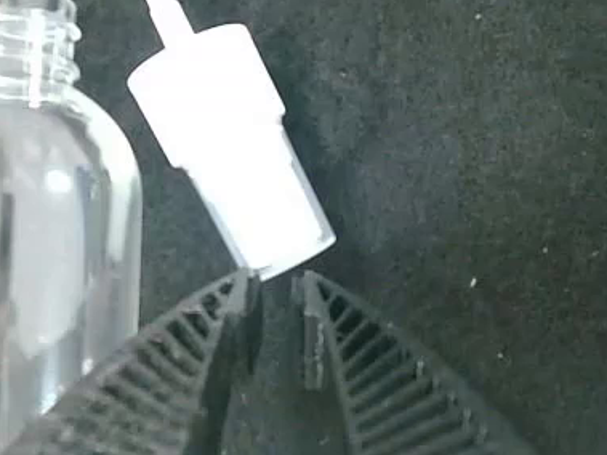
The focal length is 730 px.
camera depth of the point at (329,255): 0.137 m
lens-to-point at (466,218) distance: 0.136 m
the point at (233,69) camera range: 0.124 m
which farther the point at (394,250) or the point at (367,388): The point at (394,250)
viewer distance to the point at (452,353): 0.137 m
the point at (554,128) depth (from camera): 0.136 m
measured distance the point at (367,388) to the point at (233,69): 0.058 m
